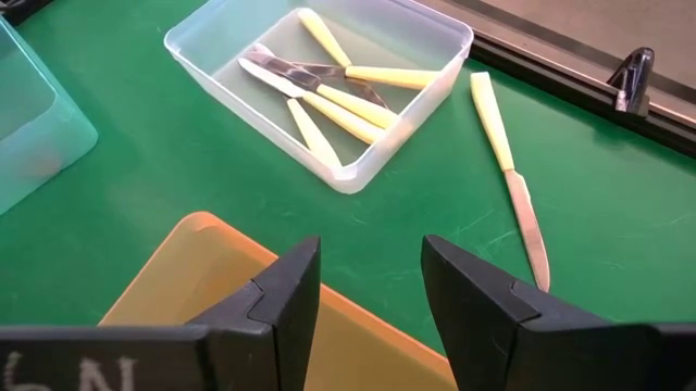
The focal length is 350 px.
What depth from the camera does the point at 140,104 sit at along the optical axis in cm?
40.9

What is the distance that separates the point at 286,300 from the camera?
0.215 feet

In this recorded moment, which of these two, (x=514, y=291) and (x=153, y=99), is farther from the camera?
(x=153, y=99)

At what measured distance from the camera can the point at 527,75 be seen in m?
0.35

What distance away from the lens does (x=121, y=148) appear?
38.5 centimetres

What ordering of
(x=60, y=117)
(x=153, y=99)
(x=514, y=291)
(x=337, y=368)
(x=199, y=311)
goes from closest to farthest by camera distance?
(x=514, y=291) → (x=337, y=368) → (x=199, y=311) → (x=60, y=117) → (x=153, y=99)

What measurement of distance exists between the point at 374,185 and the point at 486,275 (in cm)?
25.3

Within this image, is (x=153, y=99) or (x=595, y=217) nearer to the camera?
(x=595, y=217)

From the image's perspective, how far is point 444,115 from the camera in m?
0.35

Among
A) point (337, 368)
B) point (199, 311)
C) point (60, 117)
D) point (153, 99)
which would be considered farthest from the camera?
point (153, 99)

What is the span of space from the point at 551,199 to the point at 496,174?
0.05 metres

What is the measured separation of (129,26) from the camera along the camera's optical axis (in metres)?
0.47

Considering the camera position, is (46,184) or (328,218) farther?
(46,184)

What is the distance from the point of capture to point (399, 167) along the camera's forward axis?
33.5 centimetres

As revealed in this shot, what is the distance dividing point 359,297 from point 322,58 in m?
0.27

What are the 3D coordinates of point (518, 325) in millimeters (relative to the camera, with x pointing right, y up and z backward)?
(30, -23, -62)

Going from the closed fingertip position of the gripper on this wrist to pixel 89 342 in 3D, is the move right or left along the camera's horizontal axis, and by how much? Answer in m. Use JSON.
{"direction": "left", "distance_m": 0.035}

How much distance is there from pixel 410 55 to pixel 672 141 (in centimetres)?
25.1

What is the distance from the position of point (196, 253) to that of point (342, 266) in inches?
5.29

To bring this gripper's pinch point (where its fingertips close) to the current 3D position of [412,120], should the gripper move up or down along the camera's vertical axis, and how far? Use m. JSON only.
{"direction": "up", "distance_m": 0.086}

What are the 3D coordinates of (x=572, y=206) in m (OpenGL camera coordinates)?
(0.192, -0.009, -0.300)

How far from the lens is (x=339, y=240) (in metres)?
0.31

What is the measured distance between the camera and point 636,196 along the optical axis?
0.977 ft

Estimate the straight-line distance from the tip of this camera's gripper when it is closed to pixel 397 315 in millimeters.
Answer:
190

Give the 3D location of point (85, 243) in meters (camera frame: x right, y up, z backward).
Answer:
(-0.252, -0.046, -0.340)

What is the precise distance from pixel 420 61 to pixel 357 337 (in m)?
0.28

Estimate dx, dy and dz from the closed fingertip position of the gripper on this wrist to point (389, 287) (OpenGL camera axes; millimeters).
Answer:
(25, -56, -182)
